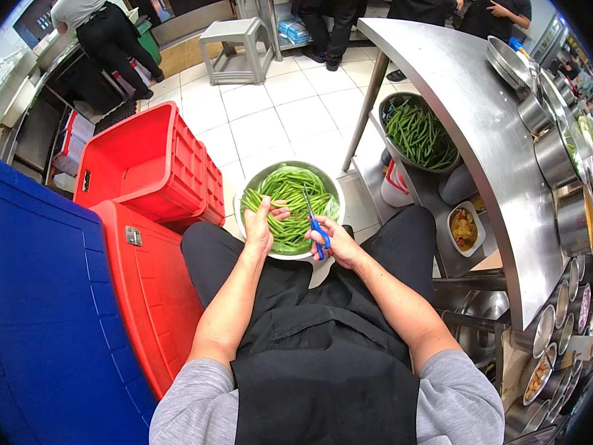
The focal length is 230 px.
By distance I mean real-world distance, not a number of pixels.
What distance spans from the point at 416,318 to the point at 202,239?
0.519 meters

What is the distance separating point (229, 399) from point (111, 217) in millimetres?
485

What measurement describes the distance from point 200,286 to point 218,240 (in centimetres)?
12.4

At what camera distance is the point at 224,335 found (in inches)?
15.98

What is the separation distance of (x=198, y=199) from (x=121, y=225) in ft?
1.201

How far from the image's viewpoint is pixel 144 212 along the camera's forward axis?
656mm

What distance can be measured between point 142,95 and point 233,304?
1.667 meters

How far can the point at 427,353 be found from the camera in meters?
0.310

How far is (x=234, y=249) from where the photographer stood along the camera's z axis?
52.5 centimetres

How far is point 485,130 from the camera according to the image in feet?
1.004

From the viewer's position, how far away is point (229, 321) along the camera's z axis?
418mm

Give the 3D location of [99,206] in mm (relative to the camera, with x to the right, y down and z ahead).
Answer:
(-495, -45, 414)

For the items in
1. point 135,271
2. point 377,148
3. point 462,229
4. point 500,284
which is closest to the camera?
point 500,284

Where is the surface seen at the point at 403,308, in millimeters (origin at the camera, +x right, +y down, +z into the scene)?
(224, 177, 409)

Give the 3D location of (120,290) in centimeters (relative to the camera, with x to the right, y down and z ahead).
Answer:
(-39.7, 15.4, 38.4)

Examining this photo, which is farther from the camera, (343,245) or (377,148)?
(377,148)

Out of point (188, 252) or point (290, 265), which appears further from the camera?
point (290, 265)

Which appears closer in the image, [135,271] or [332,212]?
[135,271]

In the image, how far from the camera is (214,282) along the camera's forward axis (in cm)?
49.2

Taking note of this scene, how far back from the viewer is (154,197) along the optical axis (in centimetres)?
59.7

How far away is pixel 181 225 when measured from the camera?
94.2 centimetres

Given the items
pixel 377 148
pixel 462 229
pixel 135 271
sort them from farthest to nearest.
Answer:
pixel 377 148 → pixel 462 229 → pixel 135 271

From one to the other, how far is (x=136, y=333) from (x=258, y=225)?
1.271 ft
